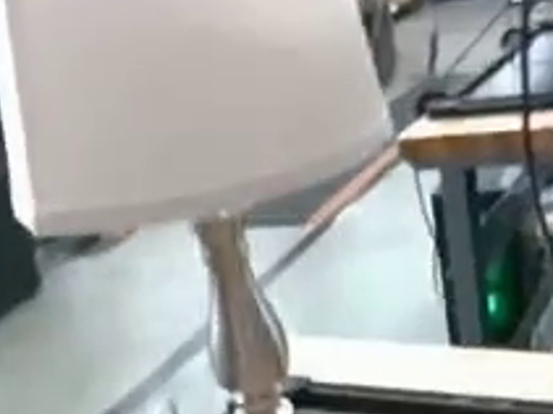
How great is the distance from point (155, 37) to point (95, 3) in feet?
0.117

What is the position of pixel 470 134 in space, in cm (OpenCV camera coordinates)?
(38.1, -13.8, 174.6)

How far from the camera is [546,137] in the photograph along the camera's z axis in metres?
1.691

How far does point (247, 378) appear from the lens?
62.4 cm

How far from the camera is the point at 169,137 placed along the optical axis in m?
0.469

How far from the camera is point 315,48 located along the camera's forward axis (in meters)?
0.488

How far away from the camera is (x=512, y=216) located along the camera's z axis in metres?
2.009

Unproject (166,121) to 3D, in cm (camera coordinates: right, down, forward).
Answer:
(-6.1, -4.5, 46.8)

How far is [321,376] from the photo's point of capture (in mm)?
839

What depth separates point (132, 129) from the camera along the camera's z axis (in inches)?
18.39

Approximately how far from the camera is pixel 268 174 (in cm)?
48.0

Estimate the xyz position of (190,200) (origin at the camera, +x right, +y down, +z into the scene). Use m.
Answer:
(-0.049, -0.003, 0.473)

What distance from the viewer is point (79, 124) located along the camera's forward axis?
1.536 ft
